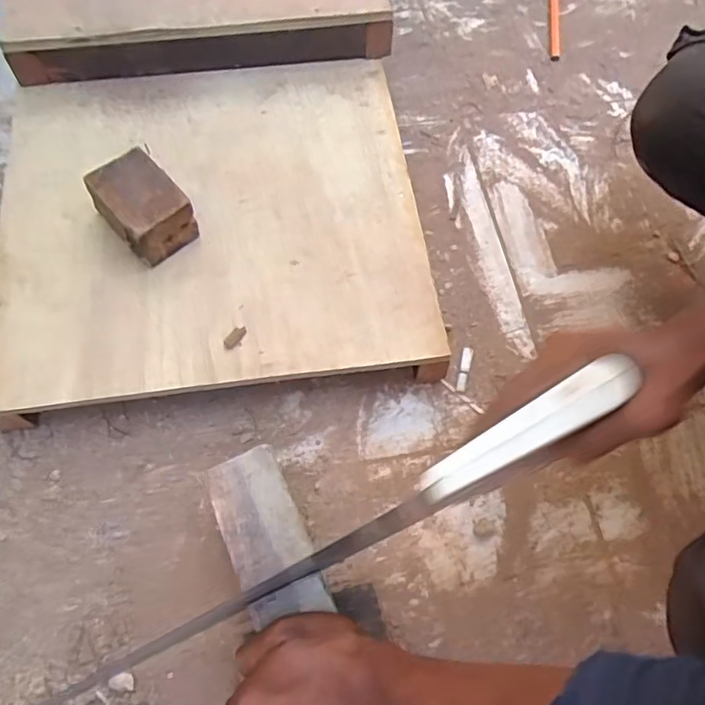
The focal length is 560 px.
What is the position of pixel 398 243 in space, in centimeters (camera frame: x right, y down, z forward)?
(4.5, -10.6, 54.9)

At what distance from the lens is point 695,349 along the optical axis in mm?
322

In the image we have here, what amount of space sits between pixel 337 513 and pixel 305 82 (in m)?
0.467

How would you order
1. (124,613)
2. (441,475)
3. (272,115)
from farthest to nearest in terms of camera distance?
(272,115), (124,613), (441,475)

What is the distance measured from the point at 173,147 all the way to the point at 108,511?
366mm

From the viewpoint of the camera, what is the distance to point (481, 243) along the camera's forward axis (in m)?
0.616

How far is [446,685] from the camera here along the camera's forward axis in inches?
11.44

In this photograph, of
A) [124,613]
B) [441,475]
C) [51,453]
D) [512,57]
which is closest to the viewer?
[441,475]

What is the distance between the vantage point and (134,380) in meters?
0.479

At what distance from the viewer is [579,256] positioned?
61.2 centimetres

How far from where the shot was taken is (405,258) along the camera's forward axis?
1.780 feet

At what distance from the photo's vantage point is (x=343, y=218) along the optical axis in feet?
1.821

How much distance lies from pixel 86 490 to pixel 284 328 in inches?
8.86

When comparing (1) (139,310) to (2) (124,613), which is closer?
(2) (124,613)

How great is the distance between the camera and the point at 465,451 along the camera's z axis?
324 millimetres

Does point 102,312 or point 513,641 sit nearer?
point 513,641

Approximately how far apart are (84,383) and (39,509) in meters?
0.119

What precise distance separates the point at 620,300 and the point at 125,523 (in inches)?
20.94

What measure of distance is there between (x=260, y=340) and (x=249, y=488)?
13.6cm

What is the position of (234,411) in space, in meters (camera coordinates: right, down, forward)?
(-0.111, 0.055, 0.528)

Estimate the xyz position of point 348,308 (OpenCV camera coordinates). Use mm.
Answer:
(-4, -40, 514)

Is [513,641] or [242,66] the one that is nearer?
[513,641]

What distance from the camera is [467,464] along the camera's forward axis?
322 millimetres
